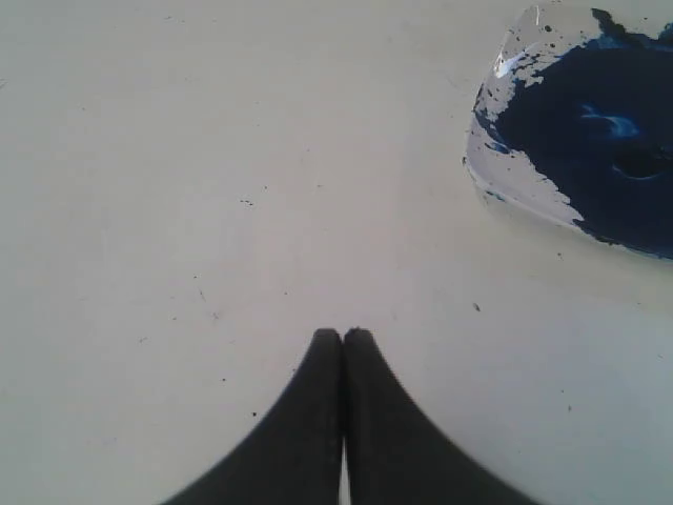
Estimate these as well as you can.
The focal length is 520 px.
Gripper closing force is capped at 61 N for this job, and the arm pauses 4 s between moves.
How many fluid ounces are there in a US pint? 16 fluid ounces
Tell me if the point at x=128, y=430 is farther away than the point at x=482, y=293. No
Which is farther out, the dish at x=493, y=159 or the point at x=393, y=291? The farther one is the dish at x=493, y=159.
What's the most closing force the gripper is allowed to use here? 61 N
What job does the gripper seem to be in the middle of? Possibly reaching toward an object on the table
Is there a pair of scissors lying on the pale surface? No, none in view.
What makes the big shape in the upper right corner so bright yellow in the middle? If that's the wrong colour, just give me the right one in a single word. Blue
